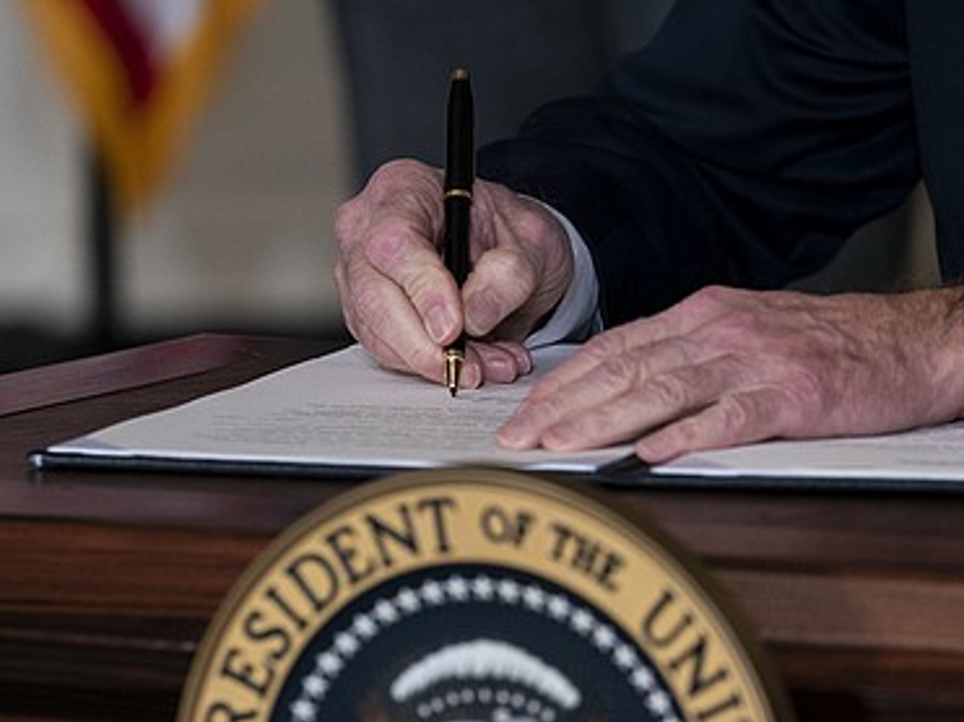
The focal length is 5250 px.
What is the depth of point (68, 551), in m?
1.905
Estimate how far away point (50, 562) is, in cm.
190.7
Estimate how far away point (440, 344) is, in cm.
227.7
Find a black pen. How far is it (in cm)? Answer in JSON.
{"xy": [458, 206], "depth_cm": 235.1}
